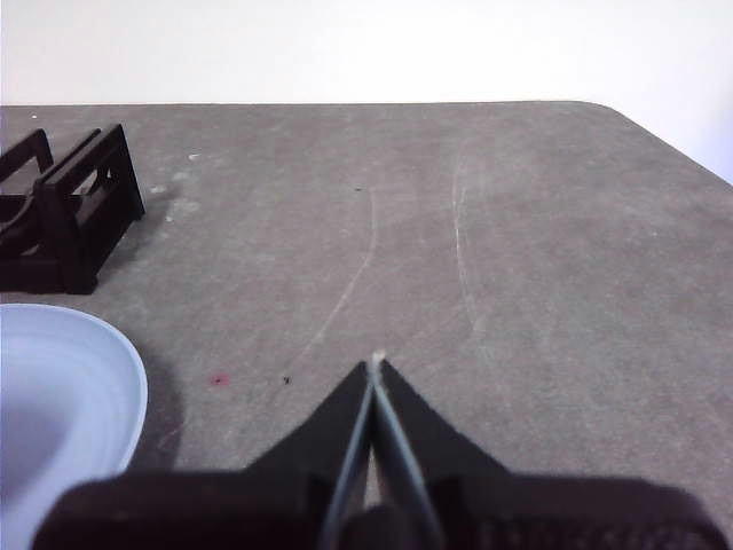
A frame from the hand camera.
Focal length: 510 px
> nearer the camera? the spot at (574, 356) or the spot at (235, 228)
The spot at (574, 356)
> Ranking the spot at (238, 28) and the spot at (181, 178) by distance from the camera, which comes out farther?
The spot at (238, 28)
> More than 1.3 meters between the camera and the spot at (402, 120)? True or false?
False
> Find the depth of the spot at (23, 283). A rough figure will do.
0.34 meters
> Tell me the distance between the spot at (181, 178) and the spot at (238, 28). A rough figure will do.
0.26 meters
